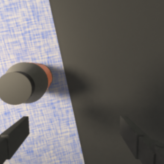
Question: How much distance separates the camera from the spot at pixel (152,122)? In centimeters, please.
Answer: 26.1cm

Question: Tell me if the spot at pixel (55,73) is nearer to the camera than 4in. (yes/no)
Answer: no

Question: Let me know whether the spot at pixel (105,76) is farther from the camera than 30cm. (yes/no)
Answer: no

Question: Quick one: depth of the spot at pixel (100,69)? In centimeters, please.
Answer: 22.8cm

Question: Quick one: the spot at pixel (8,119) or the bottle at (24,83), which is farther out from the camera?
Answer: the spot at pixel (8,119)

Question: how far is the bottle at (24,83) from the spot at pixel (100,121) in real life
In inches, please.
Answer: 7.0in

